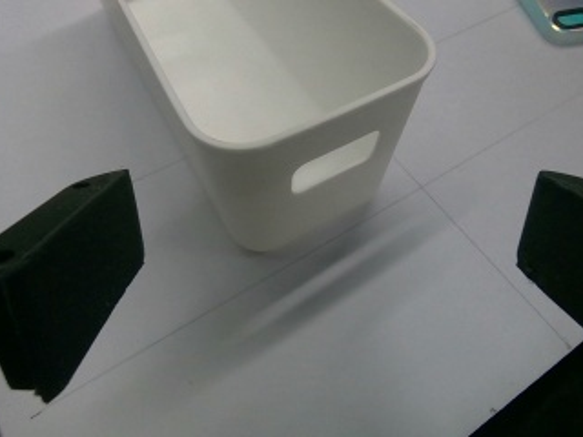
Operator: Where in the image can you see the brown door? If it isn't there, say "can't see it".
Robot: can't see it
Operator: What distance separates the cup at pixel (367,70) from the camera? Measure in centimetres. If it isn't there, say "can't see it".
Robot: can't see it
Operator: Measure the white bin at pixel (255,199) to the surface at (84,111), straight line. Measure in centimetres. If it isn't there, say "can't see it".
Robot: roughly 17.4 centimetres
